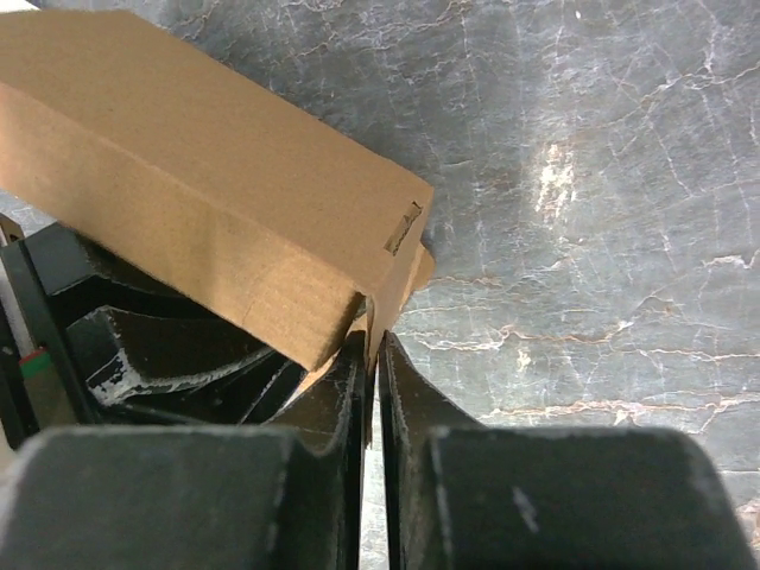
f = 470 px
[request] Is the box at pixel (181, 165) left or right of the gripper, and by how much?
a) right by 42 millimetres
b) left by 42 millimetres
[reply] b) left by 42 millimetres
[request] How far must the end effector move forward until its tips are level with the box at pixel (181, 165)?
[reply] 7 millimetres.
